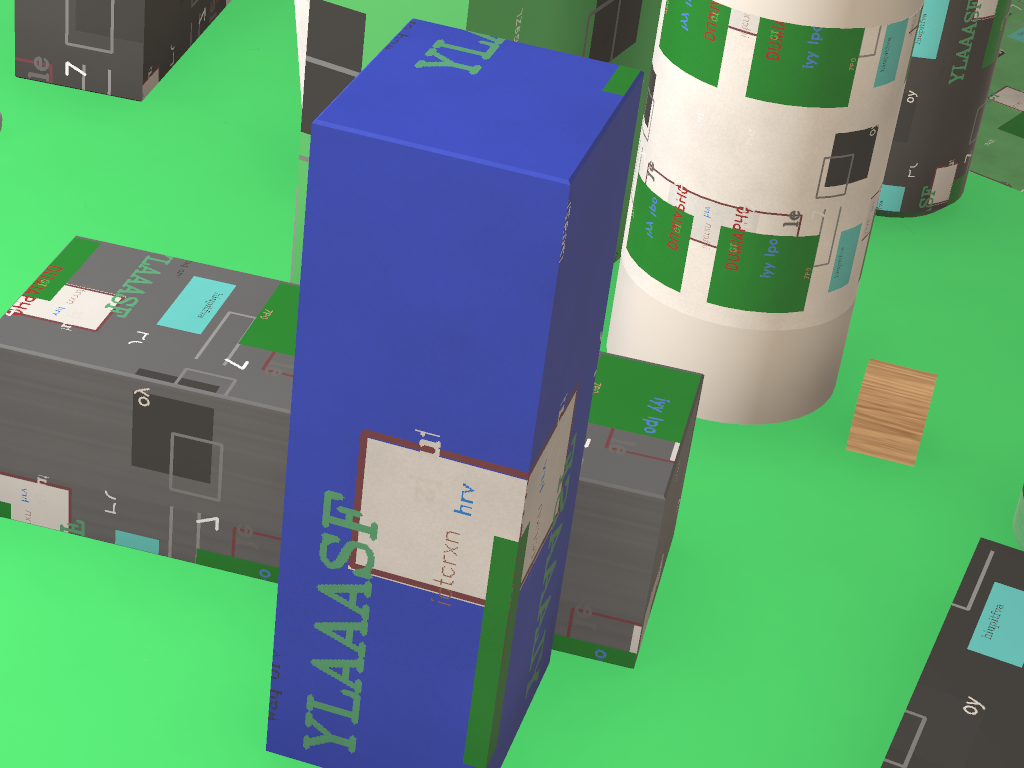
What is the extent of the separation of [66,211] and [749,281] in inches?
11.16

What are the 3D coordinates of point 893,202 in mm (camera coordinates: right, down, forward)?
(164, -78, 930)

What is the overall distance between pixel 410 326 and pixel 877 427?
29.1 centimetres

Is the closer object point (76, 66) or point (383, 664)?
point (383, 664)

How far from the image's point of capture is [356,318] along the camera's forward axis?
528mm

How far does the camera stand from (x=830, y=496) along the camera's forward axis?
0.750 metres

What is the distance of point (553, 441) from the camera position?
559 mm

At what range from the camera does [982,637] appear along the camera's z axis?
65.7 cm

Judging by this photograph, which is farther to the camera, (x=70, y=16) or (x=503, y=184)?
(x=70, y=16)

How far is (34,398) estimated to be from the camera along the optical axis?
2.159ft

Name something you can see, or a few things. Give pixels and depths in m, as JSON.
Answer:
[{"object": "cube", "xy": [891, 412], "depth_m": 0.765}]

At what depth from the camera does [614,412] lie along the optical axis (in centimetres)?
65.9

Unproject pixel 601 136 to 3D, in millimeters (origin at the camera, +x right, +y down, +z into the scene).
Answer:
(21, -59, 516)

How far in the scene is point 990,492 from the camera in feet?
2.508

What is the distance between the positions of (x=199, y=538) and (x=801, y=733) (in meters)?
0.194

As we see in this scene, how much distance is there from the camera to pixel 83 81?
37.47 inches

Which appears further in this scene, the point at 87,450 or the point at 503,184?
the point at 87,450

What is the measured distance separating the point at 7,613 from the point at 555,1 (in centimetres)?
26.9
